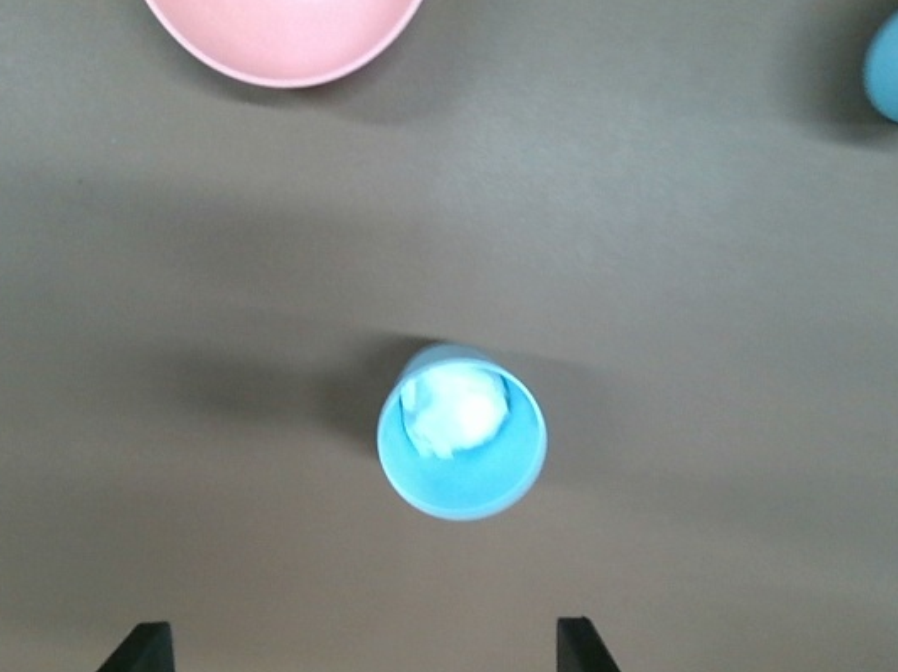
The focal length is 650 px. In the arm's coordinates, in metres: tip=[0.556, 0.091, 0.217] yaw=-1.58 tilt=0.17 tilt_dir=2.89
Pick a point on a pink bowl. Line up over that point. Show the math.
Pink bowl: at (273, 34)
Spot straight below the gripper: (400, 408)
Gap right in the picture ≈ -0.057 m
Gap up in the picture ≈ 0.178 m
Picture right, in the arm's axes = (cos(yaw), sin(yaw)) = (cos(-1.58), sin(-1.58)) = (-0.009, -1.000)
Picture up, in the arm's axes = (-sin(yaw), cos(yaw)) = (1.000, -0.009)
Move = gap right · picture right + gap up · picture up = -0.057 · (-0.009, -1.000) + 0.178 · (1.000, -0.009) = (0.179, 0.055) m
New position = tip + move = (0.556, 0.091) + (0.179, 0.055) = (0.735, 0.146) m
Distance to move = √(0.179² + 0.055²) = 0.187 m
Lined up before the move (within 0.02 m)? 0.187 ≥ 0.02, so no
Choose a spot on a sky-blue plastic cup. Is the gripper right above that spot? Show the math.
Sky-blue plastic cup: at (467, 487)
Spot straight below the gripper: (400, 408)
Gap right in the picture ≈ 0.034 m
Gap up in the picture ≈ -0.037 m
Picture right, in the arm's axes = (cos(yaw), sin(yaw)) = (cos(-1.58), sin(-1.58)) = (-0.009, -1.000)
Picture up, in the arm's axes = (-sin(yaw), cos(yaw)) = (1.000, -0.009)
Move = gap right · picture right + gap up · picture up = 0.034 · (-0.009, -1.000) + (-0.037) · (1.000, -0.009) = (-0.037, -0.034) m
New position = tip + move = (0.556, 0.091) + (-0.037, -0.034) = (0.519, 0.057) m
Distance to move = √((-0.037)² + (-0.034)²) = 0.050 m
Lined up (within 0.02 m)? 0.050 ≥ 0.02, so no
